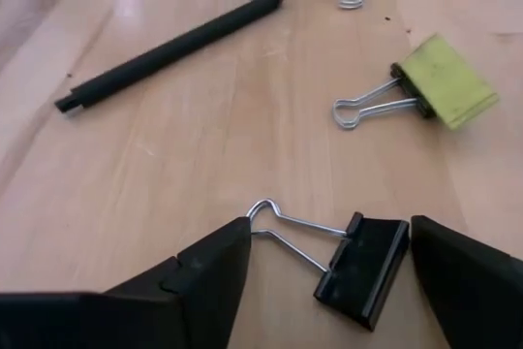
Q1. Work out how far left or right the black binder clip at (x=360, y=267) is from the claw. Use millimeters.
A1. I'd say 5 mm to the right.

